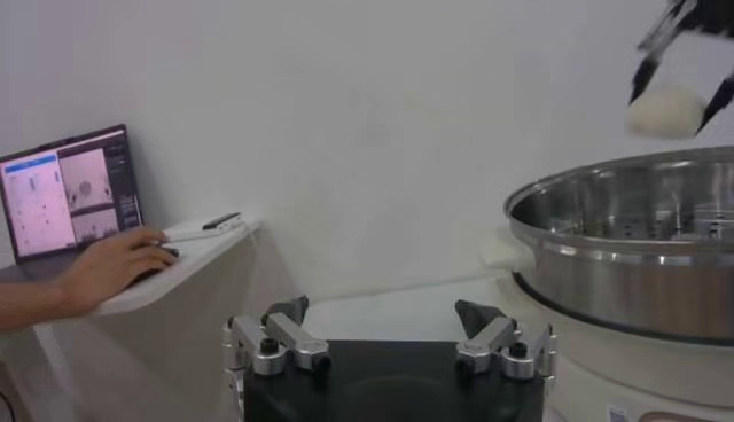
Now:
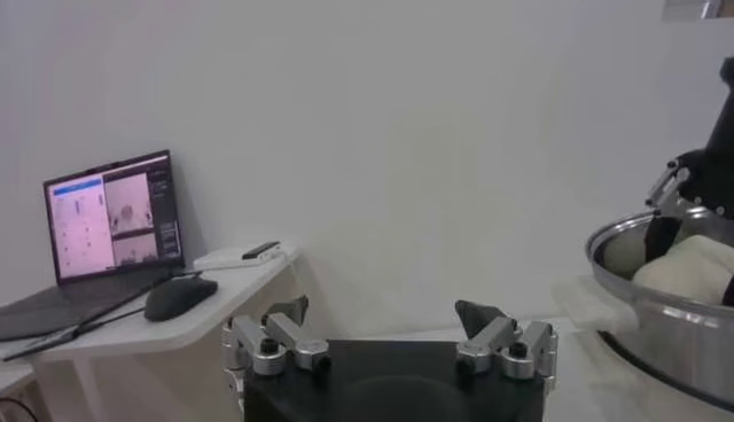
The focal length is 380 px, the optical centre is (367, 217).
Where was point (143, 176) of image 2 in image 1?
[100, 151]
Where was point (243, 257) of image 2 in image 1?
[204, 228]
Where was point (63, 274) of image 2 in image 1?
[22, 253]
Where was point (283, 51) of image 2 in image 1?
[235, 22]
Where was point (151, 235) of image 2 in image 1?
[112, 210]
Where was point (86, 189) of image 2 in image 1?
[40, 166]
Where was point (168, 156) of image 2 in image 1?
[124, 130]
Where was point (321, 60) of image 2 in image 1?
[273, 31]
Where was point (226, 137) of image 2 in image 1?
[182, 110]
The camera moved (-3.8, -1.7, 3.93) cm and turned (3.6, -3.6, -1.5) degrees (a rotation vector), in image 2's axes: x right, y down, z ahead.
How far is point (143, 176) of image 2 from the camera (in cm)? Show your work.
In image 1: (100, 151)
Lens distortion: small
Corrected for the turn = (100, 151) rotated by (-3.6, 3.6, 1.5) degrees = (138, 171)
Parallax in x = 138 − 143 = -5 px, too small to triangulate
Depth ≈ 84.0 cm
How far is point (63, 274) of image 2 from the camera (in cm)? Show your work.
In image 1: (22, 253)
Lens distortion: small
Corrected for the turn = (22, 253) rotated by (-3.6, 3.6, 1.5) degrees = (60, 266)
Parallax in y = 266 − 274 = -8 px, too small to triangulate
Depth ≈ 91.0 cm
